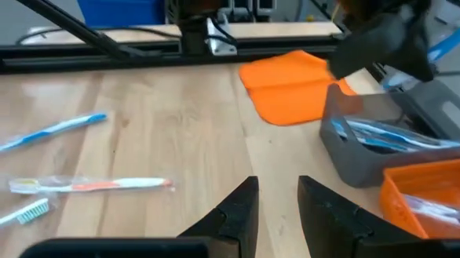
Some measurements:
Which direction, left or right, aligns the end effector with the orange bin at <459, 183>?
A: left B: right

B

Which way should you move, and how far in each direction, so you point directly at the toothbrush at <23, 185>?
A: left 28.7 cm, then down 10.0 cm B: right 28.7 cm, then down 10.0 cm C: right 28.7 cm, then up 10.0 cm D: left 28.7 cm, then up 10.0 cm

A

Would lining up on the grey bin at <416, 109> mean heading right?
A: Yes B: No

A

The orange bin at <459, 183> — how far ahead of the fingertips along the approach axis?
A: 45.7 cm B: 9.6 cm C: 4.4 cm D: 20.9 cm

D

How far must the jaws travel forward to reach the level of the grey bin at <416, 109>?
A: 32.4 cm B: 20.9 cm C: 78.3 cm D: 50.4 cm

A

how far ahead along the gripper direction is the toothbrush at <23, 185>
A: 36.9 cm B: 16.9 cm

B

